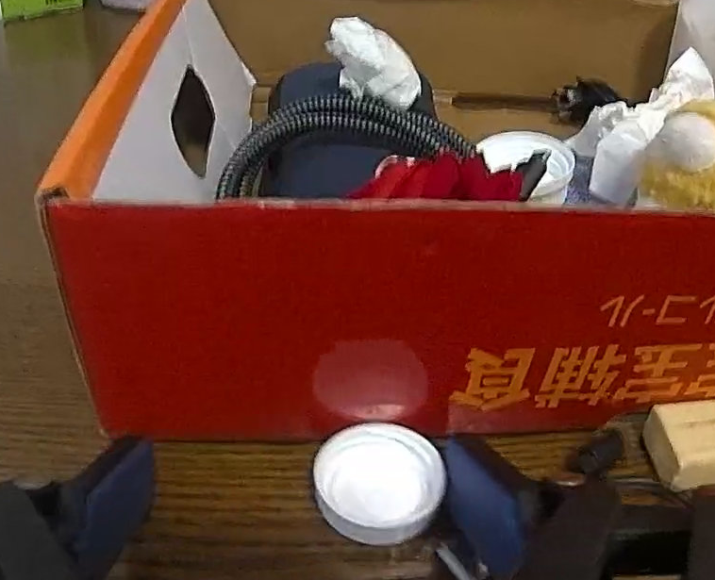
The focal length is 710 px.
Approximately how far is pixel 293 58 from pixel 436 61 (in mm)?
73

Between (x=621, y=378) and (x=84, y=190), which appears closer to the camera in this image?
(x=84, y=190)

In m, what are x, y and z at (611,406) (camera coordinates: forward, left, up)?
(0.176, -0.067, -0.031)

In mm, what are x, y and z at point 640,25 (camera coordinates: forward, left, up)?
(342, -156, 141)

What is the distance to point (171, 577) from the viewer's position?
0.146 meters

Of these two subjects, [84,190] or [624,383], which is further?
[624,383]

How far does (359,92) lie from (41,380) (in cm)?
16.1

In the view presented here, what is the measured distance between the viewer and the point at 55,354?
0.663ft

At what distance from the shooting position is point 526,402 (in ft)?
0.563

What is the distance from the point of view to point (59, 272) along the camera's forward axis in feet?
0.451

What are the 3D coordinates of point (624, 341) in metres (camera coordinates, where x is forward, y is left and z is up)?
(0.160, -0.064, -0.012)

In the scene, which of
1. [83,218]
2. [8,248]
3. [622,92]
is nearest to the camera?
[83,218]

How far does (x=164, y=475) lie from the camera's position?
0.553ft

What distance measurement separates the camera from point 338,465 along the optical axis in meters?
0.160

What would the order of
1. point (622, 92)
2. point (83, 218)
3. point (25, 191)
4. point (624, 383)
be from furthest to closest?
point (622, 92), point (25, 191), point (624, 383), point (83, 218)

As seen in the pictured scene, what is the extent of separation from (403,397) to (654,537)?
8.3cm

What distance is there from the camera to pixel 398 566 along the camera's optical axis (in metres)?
0.152

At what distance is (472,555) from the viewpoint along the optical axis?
0.151 m

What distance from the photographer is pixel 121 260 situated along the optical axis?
0.135 metres

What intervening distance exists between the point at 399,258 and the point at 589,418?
78 millimetres

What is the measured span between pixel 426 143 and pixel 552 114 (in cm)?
16.3

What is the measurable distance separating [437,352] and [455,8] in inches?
9.38

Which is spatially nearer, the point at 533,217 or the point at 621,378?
the point at 533,217
